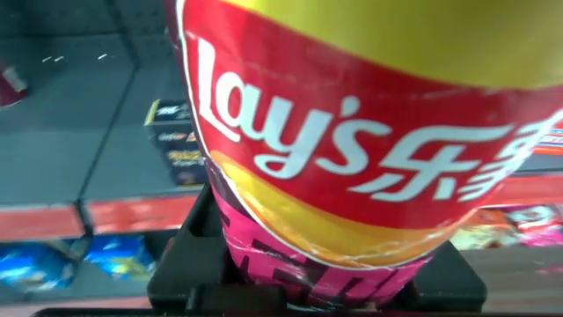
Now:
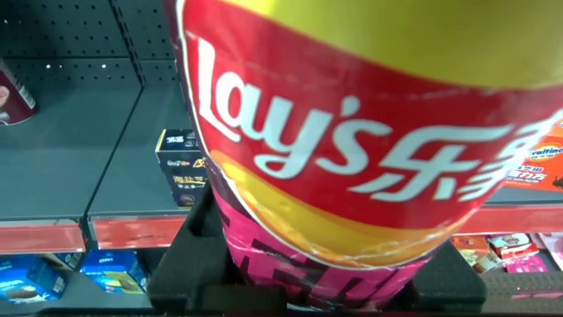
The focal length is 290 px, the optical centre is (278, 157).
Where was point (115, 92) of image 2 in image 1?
[107, 71]
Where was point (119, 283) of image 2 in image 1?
[125, 270]
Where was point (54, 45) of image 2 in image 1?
[39, 22]
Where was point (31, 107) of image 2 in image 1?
[18, 90]
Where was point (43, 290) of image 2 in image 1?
[51, 278]
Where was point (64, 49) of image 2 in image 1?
[51, 27]
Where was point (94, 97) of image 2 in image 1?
[86, 77]
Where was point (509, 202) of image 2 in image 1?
[534, 171]
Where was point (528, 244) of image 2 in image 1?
[547, 217]
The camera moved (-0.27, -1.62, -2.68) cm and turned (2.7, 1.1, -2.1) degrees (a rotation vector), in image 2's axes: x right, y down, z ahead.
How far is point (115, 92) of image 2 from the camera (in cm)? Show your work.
Same point in image 1: (107, 71)
Lens distortion: small
With the camera's turn undone = (107, 71) rotated by (-2.7, -1.1, 2.1) degrees = (105, 79)
Parallax in y = 79 - 92 = -13 px
Pixels from centre = 79 - 157 = -78 px
Depth = (focal length × move down - pixels from centre × move ahead) / parallax = (290 × (-1.62) - (-78) × (-2.68)) / (-13) = (-469.8 - 209.04) / (-13) = -678.84 / (-13) = 52.2 cm
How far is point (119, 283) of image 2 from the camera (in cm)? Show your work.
Same point in image 1: (125, 270)
Lens distortion: small
With the camera's turn undone = (125, 270) rotated by (-2.7, -1.1, 2.1) degrees = (110, 281)
Parallax in x = 110 - 119 = -9 px, too small to triangulate
Estimated depth ≈ 64.7 cm
